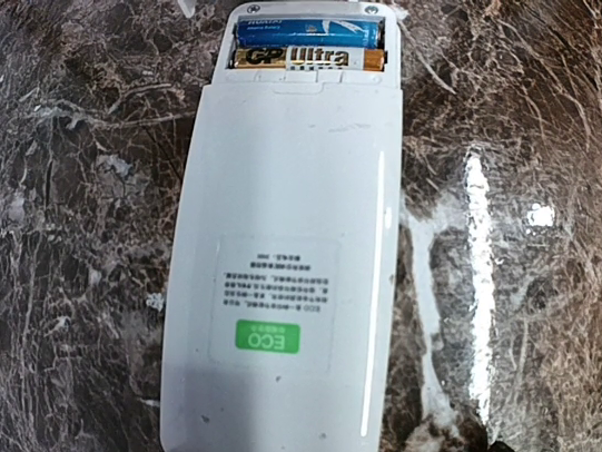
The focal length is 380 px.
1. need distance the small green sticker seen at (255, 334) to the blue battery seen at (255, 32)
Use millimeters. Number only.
86
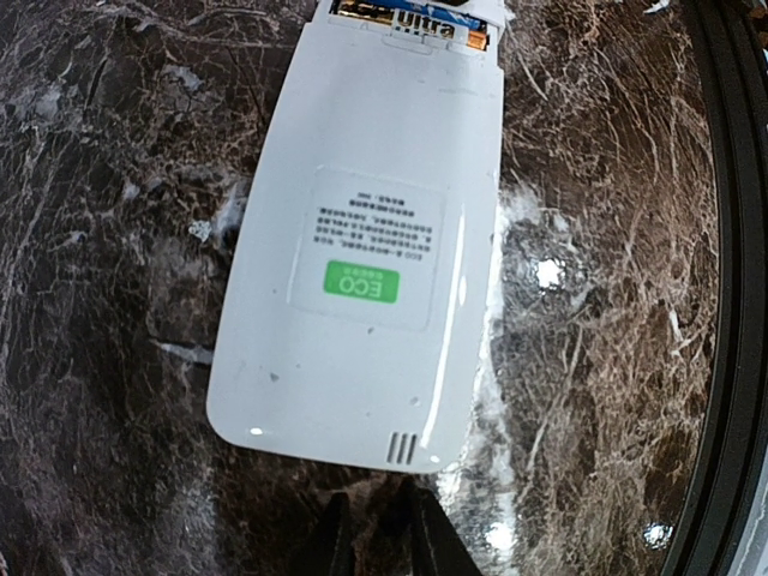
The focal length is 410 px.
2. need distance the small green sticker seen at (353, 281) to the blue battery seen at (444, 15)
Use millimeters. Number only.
81
